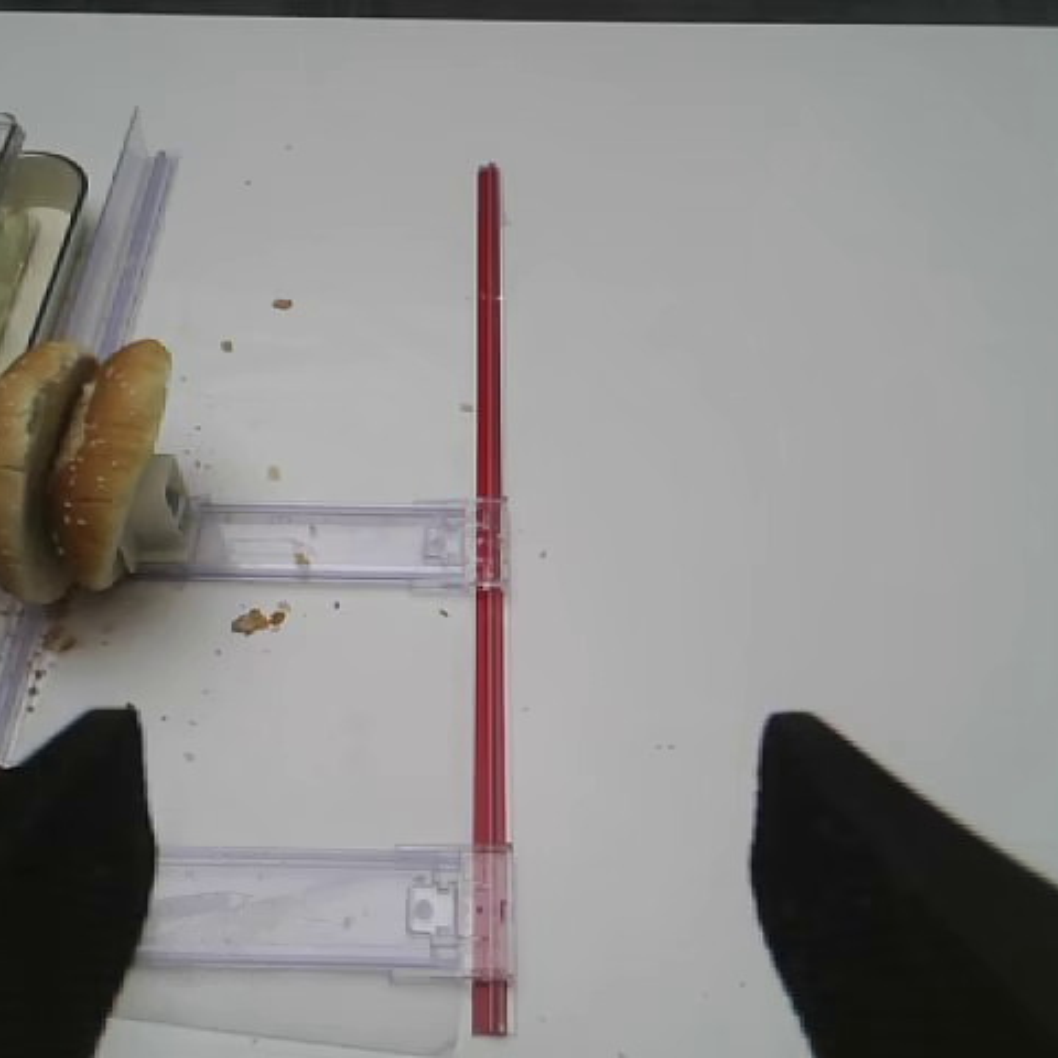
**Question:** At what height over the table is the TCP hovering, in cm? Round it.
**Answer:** 22 centimetres

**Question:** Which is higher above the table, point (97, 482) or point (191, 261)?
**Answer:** point (97, 482)

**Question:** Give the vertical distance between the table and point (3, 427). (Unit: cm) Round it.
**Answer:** 9 centimetres

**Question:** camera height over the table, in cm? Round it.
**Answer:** 34 centimetres

